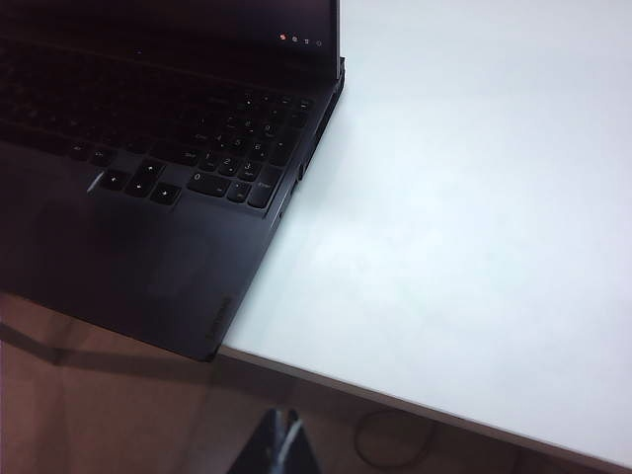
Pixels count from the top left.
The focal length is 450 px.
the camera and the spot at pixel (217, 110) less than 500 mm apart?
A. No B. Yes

B. Yes

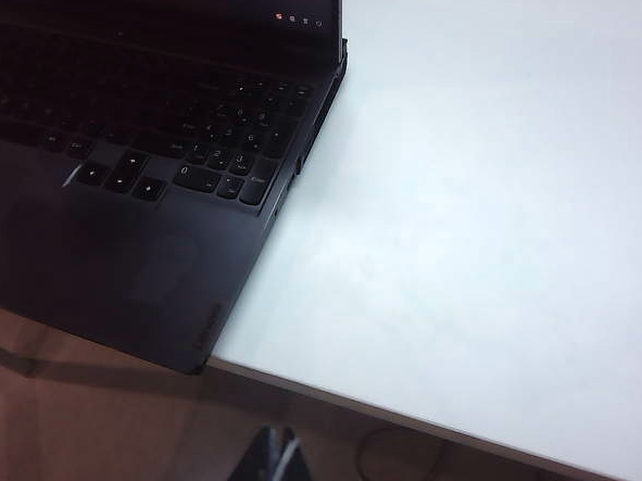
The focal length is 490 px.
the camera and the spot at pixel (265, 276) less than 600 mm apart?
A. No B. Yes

B. Yes

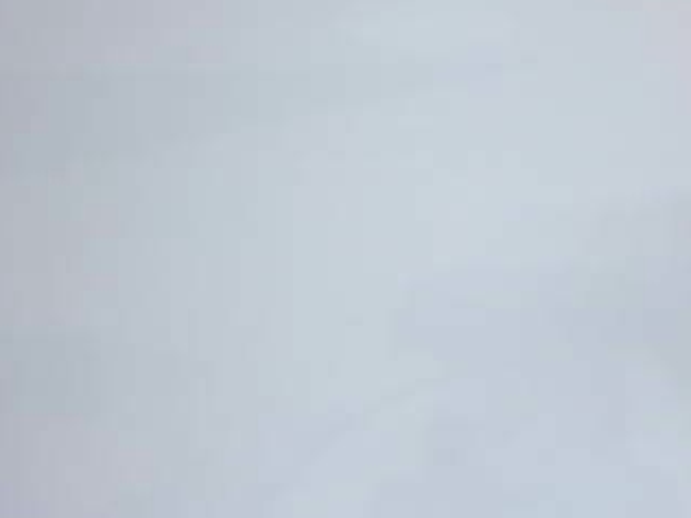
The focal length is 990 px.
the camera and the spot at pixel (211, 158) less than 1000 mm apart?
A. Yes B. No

A. Yes

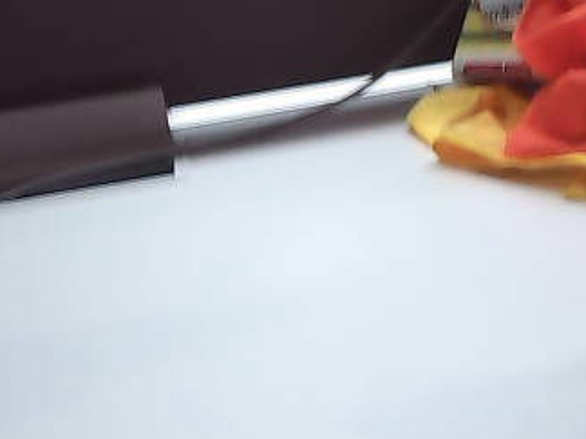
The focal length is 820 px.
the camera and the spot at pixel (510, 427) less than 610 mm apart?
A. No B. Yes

B. Yes

